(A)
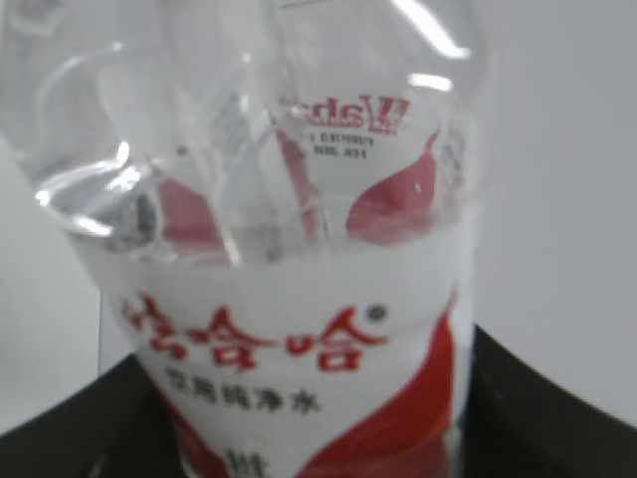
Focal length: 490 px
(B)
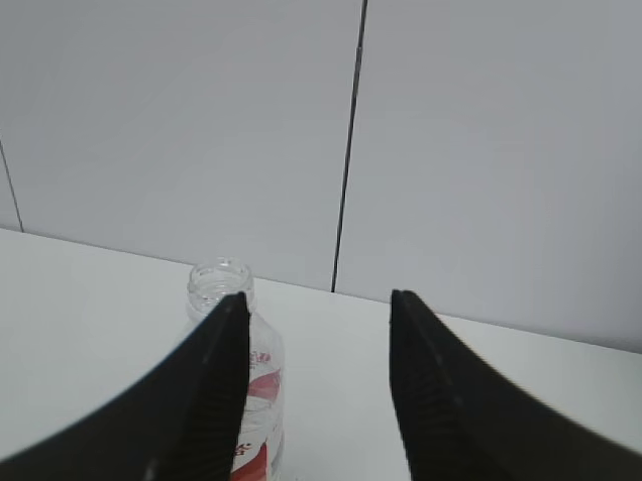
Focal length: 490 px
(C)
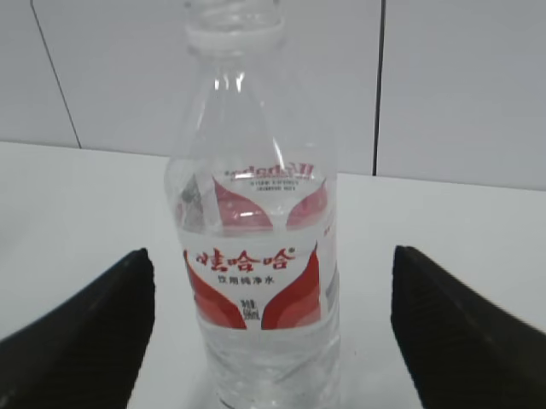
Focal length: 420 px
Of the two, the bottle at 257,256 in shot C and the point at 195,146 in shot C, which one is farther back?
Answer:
Farther: the point at 195,146 in shot C
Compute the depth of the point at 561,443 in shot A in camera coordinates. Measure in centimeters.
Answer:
Around 6.1 cm.
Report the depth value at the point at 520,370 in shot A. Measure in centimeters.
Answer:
Depth: 8.3 cm.
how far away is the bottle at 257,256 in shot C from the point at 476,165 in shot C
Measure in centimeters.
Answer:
About 33.9 cm, straight-line.
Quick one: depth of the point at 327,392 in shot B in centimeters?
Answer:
Around 44.7 cm.
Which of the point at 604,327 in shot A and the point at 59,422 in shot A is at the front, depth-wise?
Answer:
The point at 59,422 in shot A is the nearer one.
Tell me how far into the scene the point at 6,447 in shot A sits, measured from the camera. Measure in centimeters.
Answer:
6.2 cm.
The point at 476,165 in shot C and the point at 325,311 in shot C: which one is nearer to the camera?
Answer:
Going with the point at 325,311 in shot C.
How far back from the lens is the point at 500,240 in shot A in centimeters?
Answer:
Its depth is about 30.4 cm.
